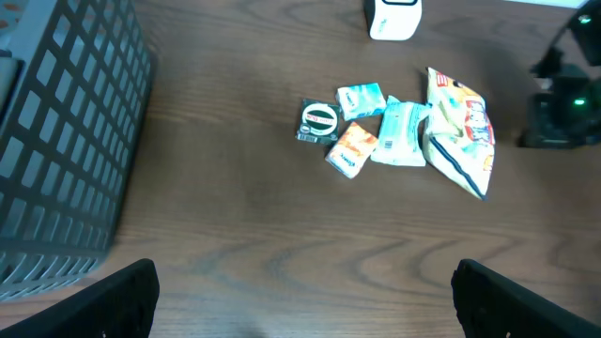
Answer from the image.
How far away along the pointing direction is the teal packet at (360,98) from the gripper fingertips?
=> Roughly 426mm
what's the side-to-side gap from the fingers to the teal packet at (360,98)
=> 92mm to the right
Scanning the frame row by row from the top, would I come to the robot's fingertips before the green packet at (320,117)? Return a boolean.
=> False
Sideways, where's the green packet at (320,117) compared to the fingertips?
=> 27mm to the right
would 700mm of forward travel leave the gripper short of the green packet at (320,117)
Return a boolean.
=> False
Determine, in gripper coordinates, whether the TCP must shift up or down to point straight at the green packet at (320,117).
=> Down
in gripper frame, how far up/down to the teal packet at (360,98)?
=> 42mm down
